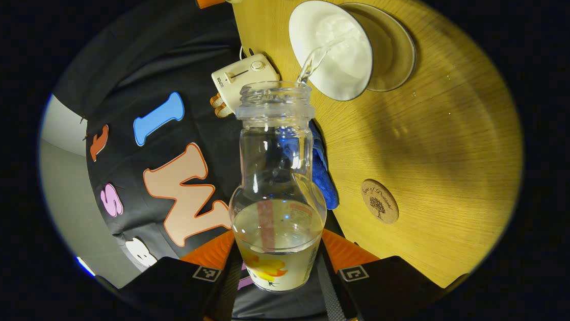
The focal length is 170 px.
depth from camera for the round wooden coaster at x=380, y=201
A. 11.2 cm
B. 5.5 cm
C. 46.3 cm
D. 22.8 cm
D.
If I'm looking through this camera, how far away is point x=340, y=104?
A. 33.3 cm
B. 20.5 cm
B.
At what distance from the camera does point x=308, y=215 appear?
A. 8.1 cm
B. 16.4 cm
A.
Is it point x=345, y=193 or point x=254, y=113 that's farther from the camera?
A. point x=345, y=193
B. point x=254, y=113
A.
